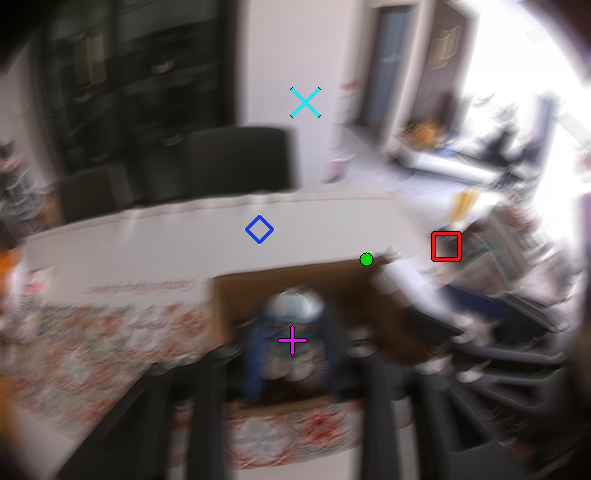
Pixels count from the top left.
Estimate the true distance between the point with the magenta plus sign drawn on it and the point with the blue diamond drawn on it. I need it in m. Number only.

0.414

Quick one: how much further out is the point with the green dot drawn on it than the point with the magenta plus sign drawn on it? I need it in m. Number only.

0.168

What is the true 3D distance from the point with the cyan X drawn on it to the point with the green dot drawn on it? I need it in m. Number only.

1.213

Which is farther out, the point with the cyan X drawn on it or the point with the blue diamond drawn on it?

point with the cyan X drawn on it

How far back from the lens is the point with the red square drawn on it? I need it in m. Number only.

0.558

